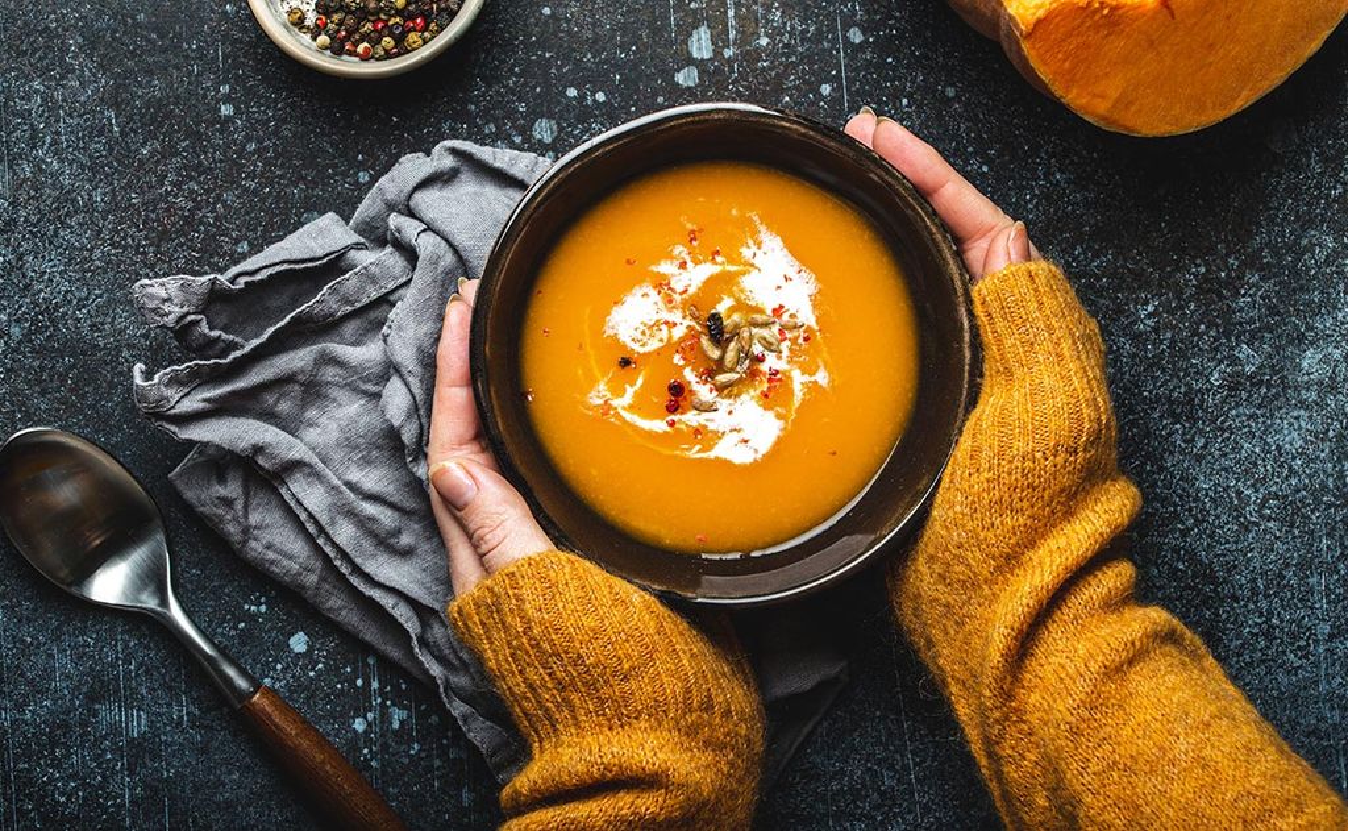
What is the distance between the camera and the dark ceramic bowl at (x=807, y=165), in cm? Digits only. 61.4
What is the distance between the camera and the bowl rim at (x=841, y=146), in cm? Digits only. 59.9
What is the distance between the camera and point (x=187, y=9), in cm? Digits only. 68.3
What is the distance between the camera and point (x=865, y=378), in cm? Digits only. 61.7
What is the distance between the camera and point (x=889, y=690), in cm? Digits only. 68.3
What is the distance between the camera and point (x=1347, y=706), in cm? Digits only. 68.2
